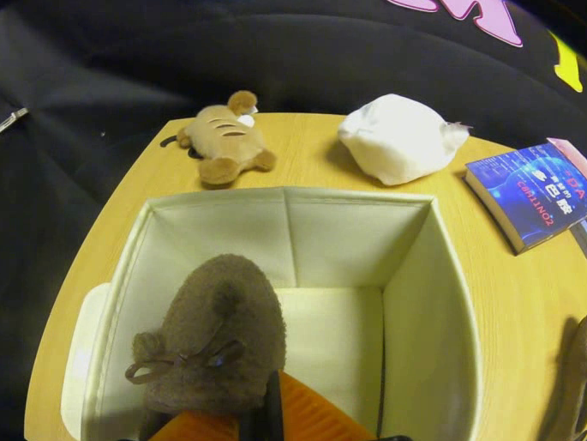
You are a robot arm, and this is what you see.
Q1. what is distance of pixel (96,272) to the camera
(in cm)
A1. 33.5 centimeters, roughly.

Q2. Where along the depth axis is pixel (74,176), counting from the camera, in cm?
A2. 64.2 centimeters.

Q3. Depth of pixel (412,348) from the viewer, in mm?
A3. Depth: 176 millimeters.

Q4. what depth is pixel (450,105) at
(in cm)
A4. Around 53.2 centimeters.

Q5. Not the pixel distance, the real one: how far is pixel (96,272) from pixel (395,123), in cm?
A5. Straight line: 47.8 centimeters.

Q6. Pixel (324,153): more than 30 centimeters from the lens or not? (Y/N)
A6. Y

